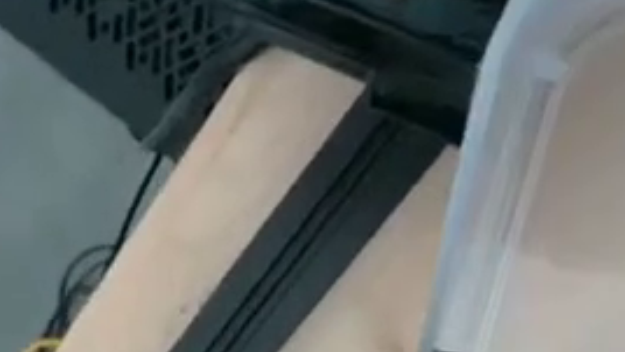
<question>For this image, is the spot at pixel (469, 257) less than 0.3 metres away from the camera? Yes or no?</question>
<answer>Yes</answer>
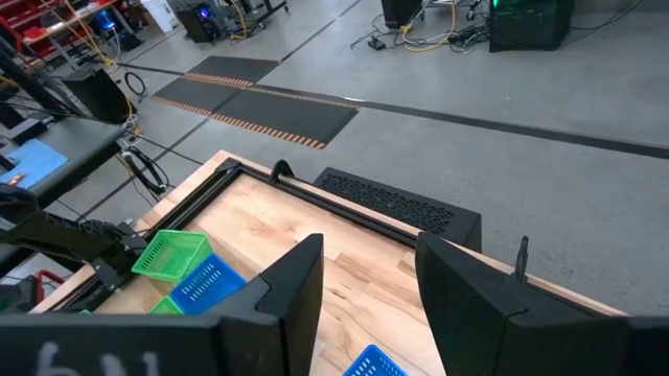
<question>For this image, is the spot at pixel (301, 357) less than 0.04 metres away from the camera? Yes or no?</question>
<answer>No</answer>
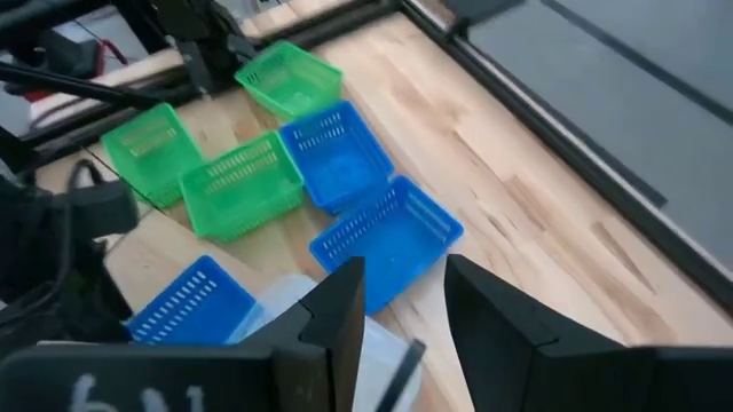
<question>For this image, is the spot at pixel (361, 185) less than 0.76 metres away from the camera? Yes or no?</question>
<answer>Yes</answer>
